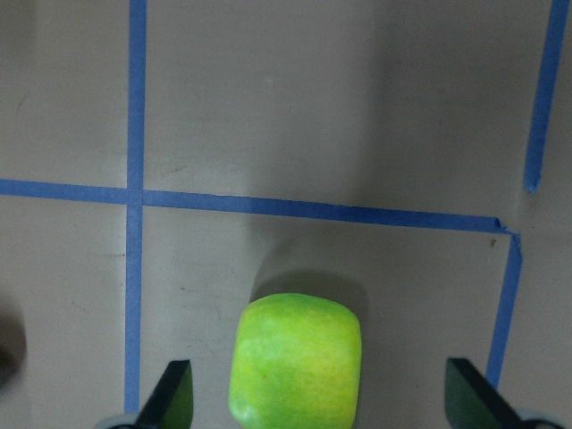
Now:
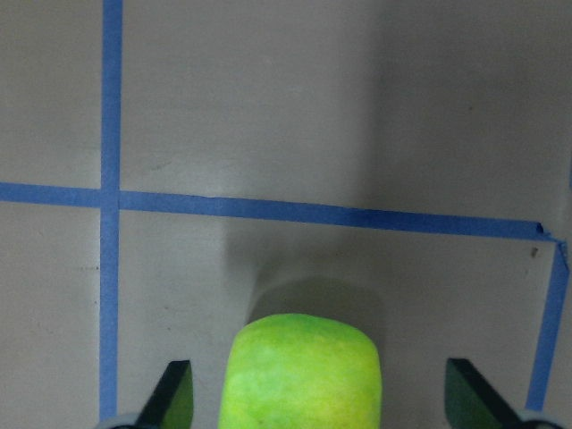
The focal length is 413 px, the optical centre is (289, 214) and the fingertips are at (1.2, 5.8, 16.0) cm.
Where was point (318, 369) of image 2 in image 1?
[311, 335]
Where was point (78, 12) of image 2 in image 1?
[107, 38]
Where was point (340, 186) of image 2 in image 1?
[332, 186]
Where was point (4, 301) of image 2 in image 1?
[44, 283]
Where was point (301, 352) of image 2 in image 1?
[297, 322]
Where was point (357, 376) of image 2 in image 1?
[341, 341]
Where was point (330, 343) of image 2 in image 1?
[320, 315]
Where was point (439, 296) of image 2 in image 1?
[412, 280]
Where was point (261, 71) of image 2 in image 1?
[264, 89]
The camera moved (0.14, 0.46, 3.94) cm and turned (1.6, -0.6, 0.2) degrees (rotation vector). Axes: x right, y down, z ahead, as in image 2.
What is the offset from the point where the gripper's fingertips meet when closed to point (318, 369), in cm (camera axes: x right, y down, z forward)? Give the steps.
In image 1: (311, 335)
Lens distortion: small
Without the rotation = (311, 335) rotated by (-1.6, 0.6, -0.2) degrees = (316, 348)
Disparity in y = 348 − 369 = -21 px
Pixels from centre = 348 − 214 = 134 px
Depth = (focal length × move down − pixels from centre × move ahead) / disparity = (413 × 0.46 − 134 × 3.94) / (-21) = (189.98 − 527.96) / (-21) = -337.98 / (-21) = 16.1 cm
Right of the camera = (x − centre x) × depth / focal length = (318 − 289) × 16.1 / 413 = 1.1 cm
Down from the camera = (y − centre y) × depth / focal length = (369 − 214) × 16.1 / 413 = 6.0 cm
Offset = (right, down, depth) − fingertips = (1.1, 6.0, 16.1) − (1.2, 5.8, 16.0) = (-0.1, 0.2, 0.1) cm
If I closed now, would that point be between the fingertips? yes
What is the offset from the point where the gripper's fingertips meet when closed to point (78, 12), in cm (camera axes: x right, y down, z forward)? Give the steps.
In image 1: (107, 38)
Lens distortion: small
Without the rotation = (107, 38) rotated by (-1.6, 0.6, -0.2) degrees = (114, 53)
Disparity in y = 53 − 12 = 41 px
Pixels from centre = 53 − 214 = -161 px
Depth = (focal length × move down − pixels from centre × move ahead) / disparity = (413 × 0.46 − (-161) × 3.94) / 41 = (189.98 − (-634.34)) / 41 = 824.32 / 41 = 20.1 cm
Right of the camera = (x − centre x) × depth / focal length = (78 − 289) × 20.1 / 413 = -10.3 cm
Down from the camera = (y − centre y) × depth / focal length = (12 − 214) × 20.1 / 413 = -9.8 cm
Offset = (right, down, depth) − fingertips = (-10.3, -9.8, 20.1) − (1.2, 5.8, 16.0) = (-11.5, -15.6, 4.1) cm
If I closed now, would that point be between the fingertips? no
